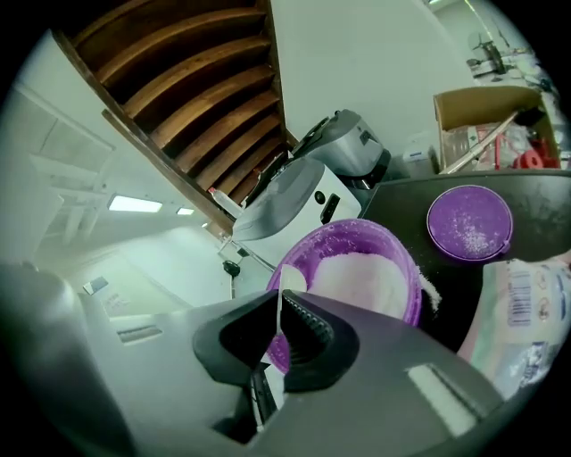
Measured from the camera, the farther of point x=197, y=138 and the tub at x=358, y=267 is point x=197, y=138.
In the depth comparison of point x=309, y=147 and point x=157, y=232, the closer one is point x=309, y=147.
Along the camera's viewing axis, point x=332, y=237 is 17.9 centimetres out.
